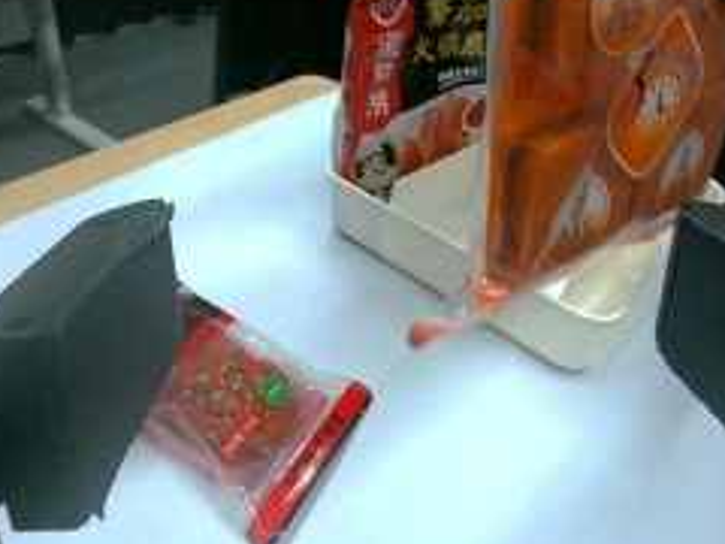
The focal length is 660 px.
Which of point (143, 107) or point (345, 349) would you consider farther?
point (143, 107)

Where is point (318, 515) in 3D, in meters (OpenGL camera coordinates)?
(-0.020, -0.113, -0.304)

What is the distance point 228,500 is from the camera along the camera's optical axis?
11.98 inches

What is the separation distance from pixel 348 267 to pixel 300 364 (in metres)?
0.100

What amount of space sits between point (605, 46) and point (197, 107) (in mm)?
2024

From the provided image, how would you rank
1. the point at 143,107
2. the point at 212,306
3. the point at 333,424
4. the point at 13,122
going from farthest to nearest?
the point at 143,107 > the point at 13,122 > the point at 212,306 > the point at 333,424

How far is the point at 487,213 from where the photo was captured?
229mm

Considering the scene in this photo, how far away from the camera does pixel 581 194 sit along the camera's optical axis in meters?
0.231

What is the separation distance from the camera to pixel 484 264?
0.796 feet

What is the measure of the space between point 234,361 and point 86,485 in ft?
0.884

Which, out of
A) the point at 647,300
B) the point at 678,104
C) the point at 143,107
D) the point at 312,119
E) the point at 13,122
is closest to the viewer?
the point at 678,104

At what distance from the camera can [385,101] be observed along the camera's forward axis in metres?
0.425

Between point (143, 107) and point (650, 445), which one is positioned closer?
point (650, 445)

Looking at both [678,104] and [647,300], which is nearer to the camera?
[678,104]

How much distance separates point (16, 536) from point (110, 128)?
5.950 ft

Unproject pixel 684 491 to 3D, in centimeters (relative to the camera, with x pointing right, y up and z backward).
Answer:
(16.6, -11.3, -33.4)

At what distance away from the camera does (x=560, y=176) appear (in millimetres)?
219

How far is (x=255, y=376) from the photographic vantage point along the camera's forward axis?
33.5cm

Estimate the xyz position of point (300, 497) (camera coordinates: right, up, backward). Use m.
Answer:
(-0.028, -0.103, -0.302)

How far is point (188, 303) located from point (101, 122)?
5.788ft

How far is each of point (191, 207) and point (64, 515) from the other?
17.02 inches

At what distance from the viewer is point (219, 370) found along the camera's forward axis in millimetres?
336

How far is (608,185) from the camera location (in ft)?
0.781
